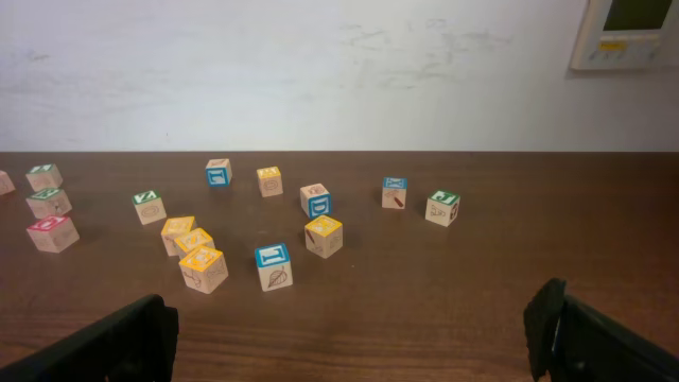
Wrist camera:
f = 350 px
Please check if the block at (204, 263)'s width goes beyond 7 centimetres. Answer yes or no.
No
